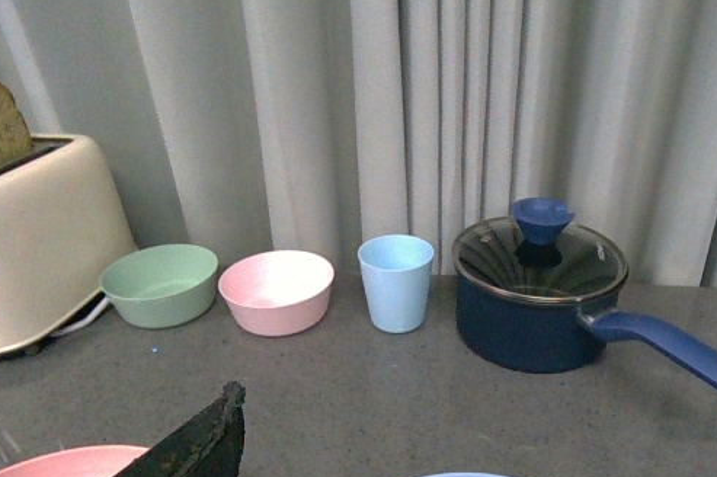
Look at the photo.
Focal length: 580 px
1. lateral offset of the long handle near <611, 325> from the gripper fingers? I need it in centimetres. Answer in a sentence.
Lining my fingers up with the long handle near <611, 325> takes a sideways move of 13.5 cm right.
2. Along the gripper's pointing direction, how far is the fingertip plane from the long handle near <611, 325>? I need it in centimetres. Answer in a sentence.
Only counting the approach direction, the long handle near <611, 325> is forward of the fingertip plane by 31.0 cm.
